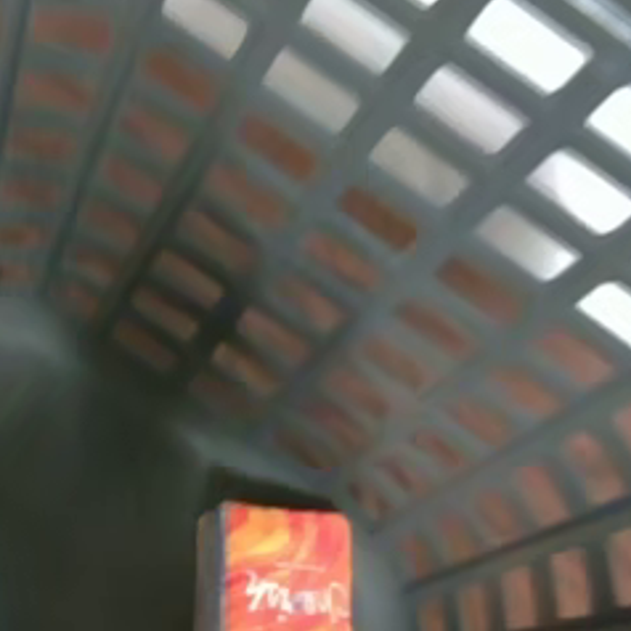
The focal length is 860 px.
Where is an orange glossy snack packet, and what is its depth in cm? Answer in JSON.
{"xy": [274, 621], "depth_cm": 28.3}
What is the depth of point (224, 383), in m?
0.320
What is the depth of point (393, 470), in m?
0.313
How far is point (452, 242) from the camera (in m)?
0.240
